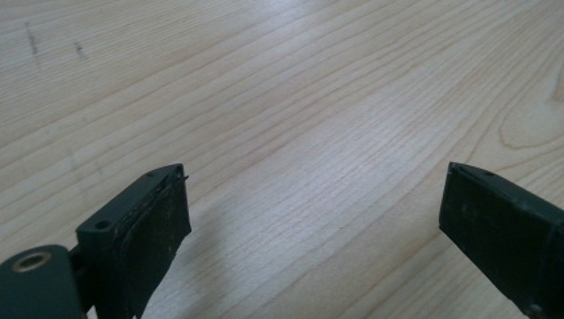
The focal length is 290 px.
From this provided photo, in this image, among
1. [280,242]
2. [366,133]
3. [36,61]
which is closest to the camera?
[280,242]

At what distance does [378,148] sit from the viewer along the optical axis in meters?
0.129

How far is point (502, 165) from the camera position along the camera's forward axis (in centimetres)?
12.5

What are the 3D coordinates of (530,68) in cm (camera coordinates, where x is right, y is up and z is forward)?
(13.0, 4.8, 15.0)

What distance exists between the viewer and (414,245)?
0.110 meters

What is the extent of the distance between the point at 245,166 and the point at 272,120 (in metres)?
0.027

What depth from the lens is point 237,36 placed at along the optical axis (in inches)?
6.38

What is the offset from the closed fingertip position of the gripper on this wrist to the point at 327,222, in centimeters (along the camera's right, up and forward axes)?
(0.8, -1.7, 0.0)

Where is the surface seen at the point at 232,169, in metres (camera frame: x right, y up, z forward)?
(-0.022, -0.004, 0.125)

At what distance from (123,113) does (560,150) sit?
20.2cm

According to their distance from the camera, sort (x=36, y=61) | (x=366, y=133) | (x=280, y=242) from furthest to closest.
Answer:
(x=36, y=61) > (x=366, y=133) > (x=280, y=242)

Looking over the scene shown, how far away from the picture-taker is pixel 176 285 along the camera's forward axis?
104 millimetres

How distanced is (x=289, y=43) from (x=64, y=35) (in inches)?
5.05

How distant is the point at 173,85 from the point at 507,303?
0.167 metres

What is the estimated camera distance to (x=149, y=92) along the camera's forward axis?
0.144 m

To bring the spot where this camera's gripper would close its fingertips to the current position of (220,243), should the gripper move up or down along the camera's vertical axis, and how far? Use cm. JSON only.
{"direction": "down", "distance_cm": 2.5}

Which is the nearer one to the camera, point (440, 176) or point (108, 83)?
point (440, 176)

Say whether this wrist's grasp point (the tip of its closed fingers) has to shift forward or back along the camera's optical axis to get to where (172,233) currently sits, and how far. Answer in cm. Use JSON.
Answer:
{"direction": "back", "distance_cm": 3.1}

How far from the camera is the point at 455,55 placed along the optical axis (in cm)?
15.5

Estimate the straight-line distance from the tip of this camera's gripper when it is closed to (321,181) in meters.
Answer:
0.011

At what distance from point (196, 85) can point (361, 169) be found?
0.091 meters

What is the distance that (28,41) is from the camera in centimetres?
16.1

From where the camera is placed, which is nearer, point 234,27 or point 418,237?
point 418,237

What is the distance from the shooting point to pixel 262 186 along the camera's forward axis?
0.398 ft

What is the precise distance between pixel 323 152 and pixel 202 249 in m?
0.064

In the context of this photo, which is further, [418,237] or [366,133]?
[366,133]

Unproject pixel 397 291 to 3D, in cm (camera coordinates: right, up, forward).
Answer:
(4.1, -4.7, 10.2)
